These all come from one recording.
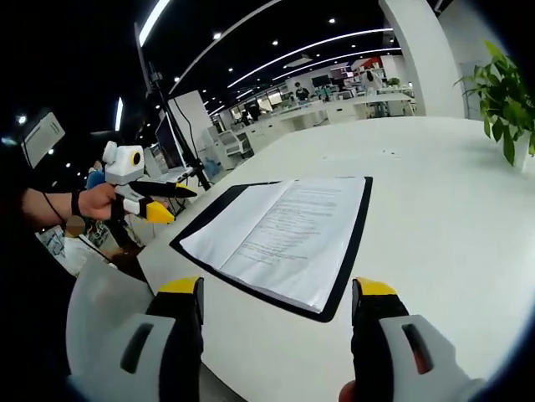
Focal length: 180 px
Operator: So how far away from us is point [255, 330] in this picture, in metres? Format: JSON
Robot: {"answer_m": 0.18}
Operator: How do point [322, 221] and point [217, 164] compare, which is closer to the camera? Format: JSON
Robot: {"answer": "point [322, 221]"}
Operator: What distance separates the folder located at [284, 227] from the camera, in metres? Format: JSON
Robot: {"answer_m": 0.32}
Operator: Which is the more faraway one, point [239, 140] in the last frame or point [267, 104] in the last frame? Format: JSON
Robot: {"answer": "point [267, 104] in the last frame"}
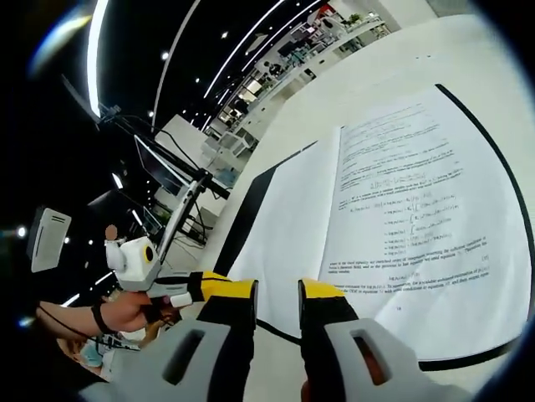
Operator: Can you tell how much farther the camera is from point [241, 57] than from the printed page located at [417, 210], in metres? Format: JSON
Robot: {"answer_m": 4.13}
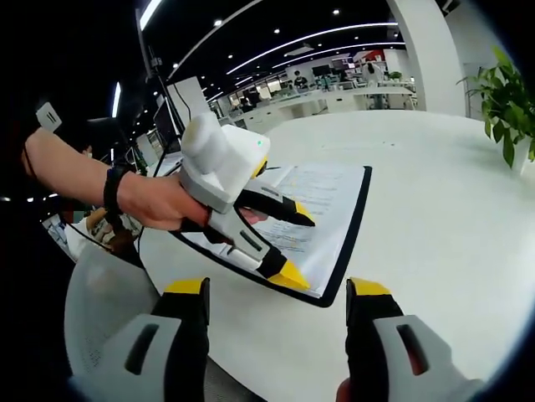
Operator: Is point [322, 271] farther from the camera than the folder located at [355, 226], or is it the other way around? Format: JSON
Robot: {"answer": "folder located at [355, 226]"}
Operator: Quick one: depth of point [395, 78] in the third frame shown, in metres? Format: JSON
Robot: {"answer_m": 3.16}
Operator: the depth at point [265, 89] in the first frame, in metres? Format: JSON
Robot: {"answer_m": 5.02}
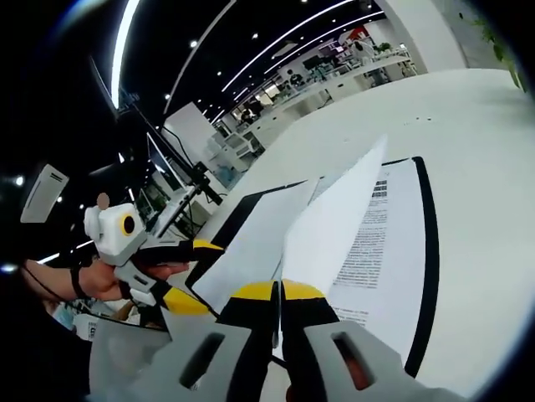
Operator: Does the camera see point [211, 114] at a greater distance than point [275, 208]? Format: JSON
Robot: {"answer": true}
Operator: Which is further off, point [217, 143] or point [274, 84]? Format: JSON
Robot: {"answer": "point [274, 84]"}
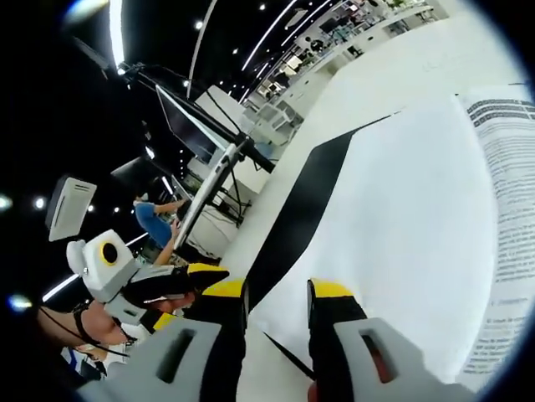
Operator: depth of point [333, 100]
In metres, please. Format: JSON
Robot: {"answer_m": 0.45}
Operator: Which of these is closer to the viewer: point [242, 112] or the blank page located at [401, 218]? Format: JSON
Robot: {"answer": "blank page located at [401, 218]"}
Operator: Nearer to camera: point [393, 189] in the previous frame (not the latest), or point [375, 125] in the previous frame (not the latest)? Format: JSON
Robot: {"answer": "point [393, 189] in the previous frame (not the latest)"}
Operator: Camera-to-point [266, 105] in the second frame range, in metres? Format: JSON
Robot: {"answer_m": 2.33}
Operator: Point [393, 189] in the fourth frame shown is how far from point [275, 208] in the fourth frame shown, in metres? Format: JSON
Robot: {"answer_m": 0.24}
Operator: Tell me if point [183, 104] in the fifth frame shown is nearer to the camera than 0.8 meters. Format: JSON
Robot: {"answer": true}
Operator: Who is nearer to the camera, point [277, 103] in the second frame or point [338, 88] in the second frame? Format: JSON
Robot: {"answer": "point [338, 88] in the second frame"}
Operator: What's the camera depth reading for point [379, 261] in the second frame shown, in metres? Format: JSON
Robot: {"answer_m": 0.11}
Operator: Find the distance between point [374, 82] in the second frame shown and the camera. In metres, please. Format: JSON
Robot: {"answer_m": 0.27}
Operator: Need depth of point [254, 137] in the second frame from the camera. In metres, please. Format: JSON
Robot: {"answer_m": 3.02}
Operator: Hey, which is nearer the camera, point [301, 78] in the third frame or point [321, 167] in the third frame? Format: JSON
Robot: {"answer": "point [321, 167] in the third frame"}
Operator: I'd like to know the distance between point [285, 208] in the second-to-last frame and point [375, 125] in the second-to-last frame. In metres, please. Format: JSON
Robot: {"answer_m": 0.32}
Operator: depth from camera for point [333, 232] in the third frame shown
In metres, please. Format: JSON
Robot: {"answer_m": 0.24}
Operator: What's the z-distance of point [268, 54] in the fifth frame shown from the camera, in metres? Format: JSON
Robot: {"answer_m": 3.99}
